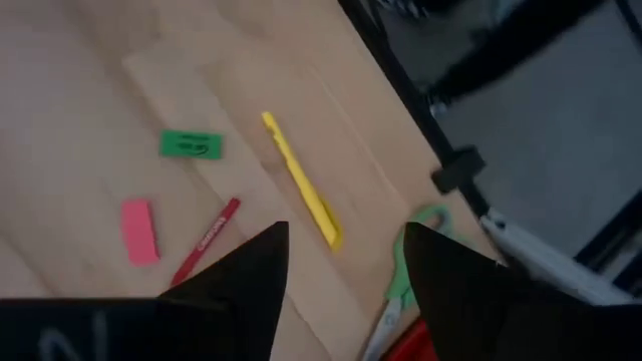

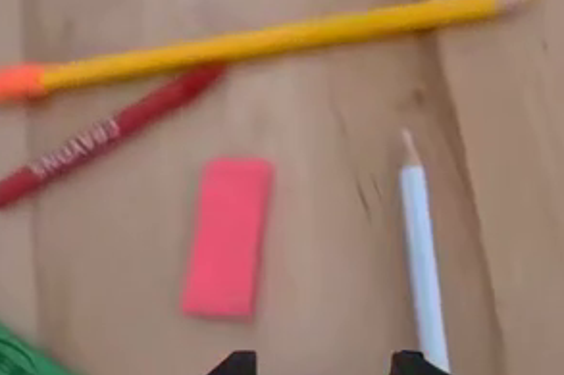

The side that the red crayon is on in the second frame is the left.
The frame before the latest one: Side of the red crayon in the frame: left.
